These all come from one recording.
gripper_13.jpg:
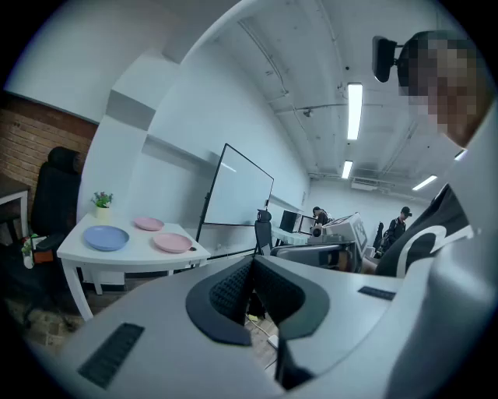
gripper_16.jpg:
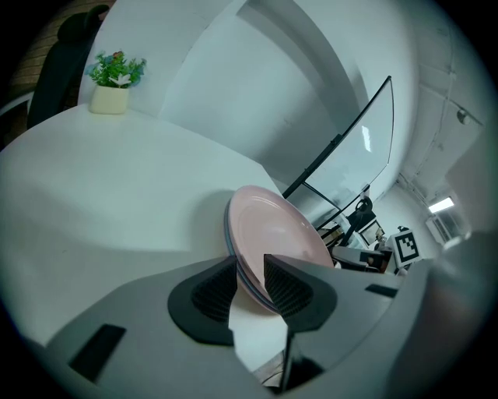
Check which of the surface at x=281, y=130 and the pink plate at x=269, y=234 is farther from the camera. the surface at x=281, y=130
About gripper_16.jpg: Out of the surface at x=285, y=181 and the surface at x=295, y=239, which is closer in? the surface at x=295, y=239
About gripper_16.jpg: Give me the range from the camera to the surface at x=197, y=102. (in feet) 1.4 ft
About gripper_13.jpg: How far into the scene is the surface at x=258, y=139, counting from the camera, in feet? 6.2 ft
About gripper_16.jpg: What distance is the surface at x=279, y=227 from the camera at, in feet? 0.8 ft
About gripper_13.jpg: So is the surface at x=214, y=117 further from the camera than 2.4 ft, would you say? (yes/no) yes
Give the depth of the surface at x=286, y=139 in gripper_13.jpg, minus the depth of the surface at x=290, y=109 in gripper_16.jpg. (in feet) 6.9 ft
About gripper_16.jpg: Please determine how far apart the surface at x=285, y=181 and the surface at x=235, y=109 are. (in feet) 2.3 ft
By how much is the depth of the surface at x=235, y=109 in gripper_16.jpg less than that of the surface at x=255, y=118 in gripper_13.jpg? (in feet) 3.9 ft
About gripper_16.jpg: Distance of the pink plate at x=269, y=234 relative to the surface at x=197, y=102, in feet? 2.1 ft
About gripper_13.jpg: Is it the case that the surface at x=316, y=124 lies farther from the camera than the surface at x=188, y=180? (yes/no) yes
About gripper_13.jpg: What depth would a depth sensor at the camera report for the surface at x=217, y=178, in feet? 4.0 ft
